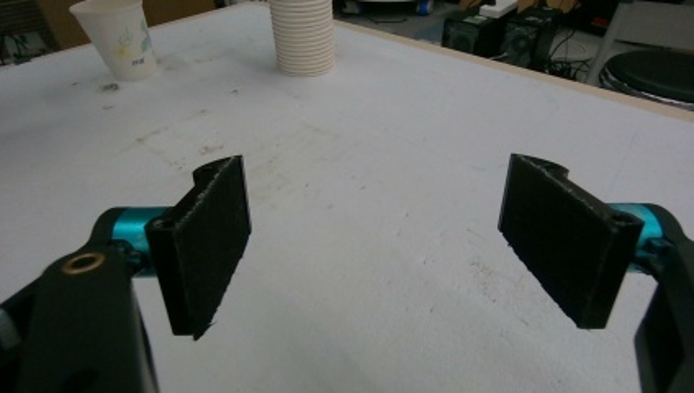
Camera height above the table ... 18.4 cm.
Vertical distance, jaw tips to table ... 10.3 cm.
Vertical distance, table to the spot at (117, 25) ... 6.4 cm.
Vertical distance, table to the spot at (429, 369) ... 0.0 cm.
